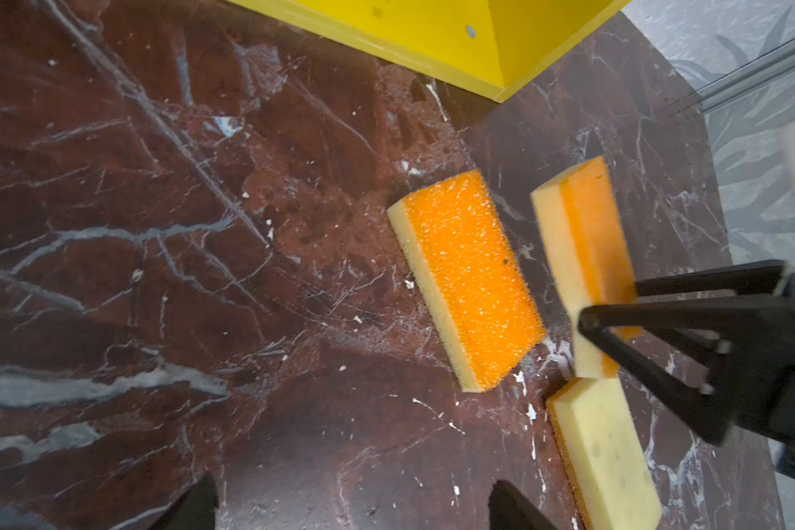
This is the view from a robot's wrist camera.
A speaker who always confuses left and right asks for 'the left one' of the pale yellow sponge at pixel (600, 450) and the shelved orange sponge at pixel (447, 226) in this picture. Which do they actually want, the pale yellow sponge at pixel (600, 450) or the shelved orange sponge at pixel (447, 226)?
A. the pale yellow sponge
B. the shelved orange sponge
A
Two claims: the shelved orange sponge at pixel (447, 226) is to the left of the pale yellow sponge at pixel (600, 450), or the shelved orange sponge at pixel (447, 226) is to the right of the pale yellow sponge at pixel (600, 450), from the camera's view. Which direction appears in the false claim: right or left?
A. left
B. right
B
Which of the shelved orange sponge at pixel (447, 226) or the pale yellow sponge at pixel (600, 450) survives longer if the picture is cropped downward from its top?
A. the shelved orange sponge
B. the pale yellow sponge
B
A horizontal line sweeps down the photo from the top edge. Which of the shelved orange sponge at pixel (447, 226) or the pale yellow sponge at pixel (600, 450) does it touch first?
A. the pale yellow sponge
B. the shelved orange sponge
B
